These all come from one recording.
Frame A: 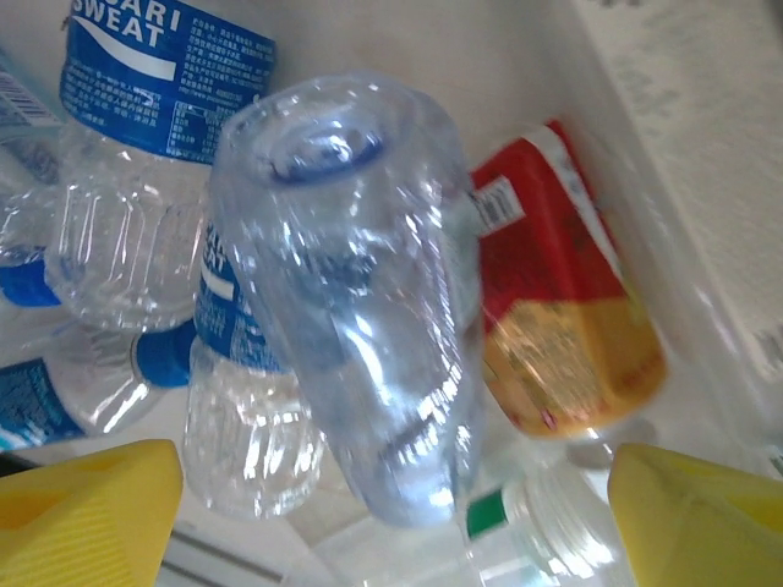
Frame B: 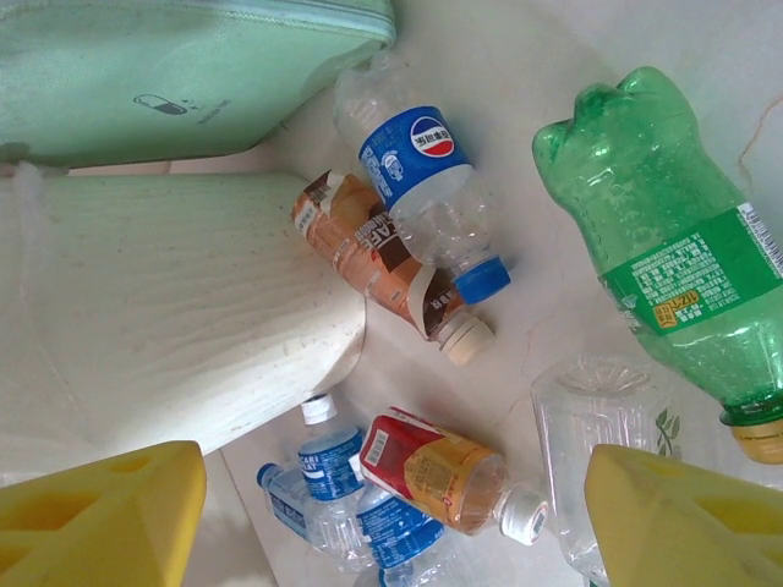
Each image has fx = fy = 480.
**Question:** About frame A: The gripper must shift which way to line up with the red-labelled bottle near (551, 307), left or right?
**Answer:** Right.

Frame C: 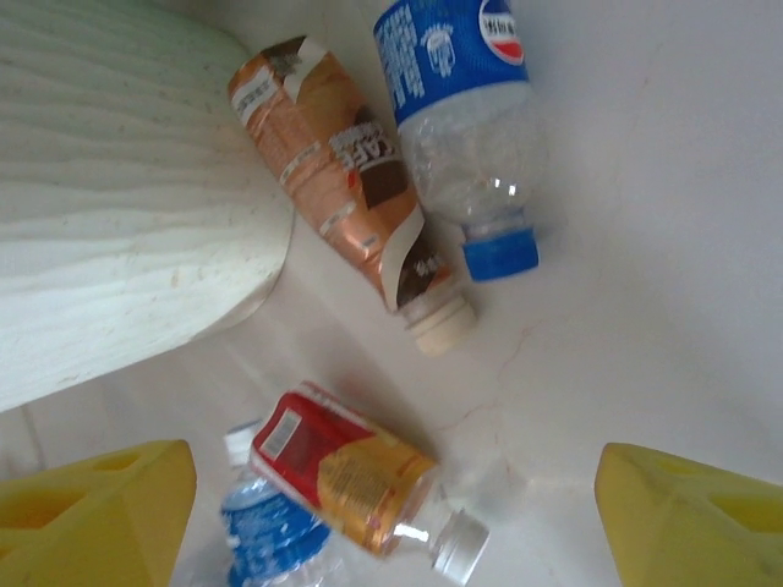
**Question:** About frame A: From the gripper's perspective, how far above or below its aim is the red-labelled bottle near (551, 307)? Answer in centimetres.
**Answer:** Up by 0.8 centimetres.

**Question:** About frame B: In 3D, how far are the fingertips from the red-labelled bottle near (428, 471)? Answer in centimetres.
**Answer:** Approx. 24.4 centimetres.

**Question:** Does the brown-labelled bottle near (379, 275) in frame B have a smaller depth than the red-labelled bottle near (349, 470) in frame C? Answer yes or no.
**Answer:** No.

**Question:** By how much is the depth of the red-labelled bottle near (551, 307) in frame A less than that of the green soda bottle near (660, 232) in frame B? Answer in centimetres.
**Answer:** 4.0 centimetres.

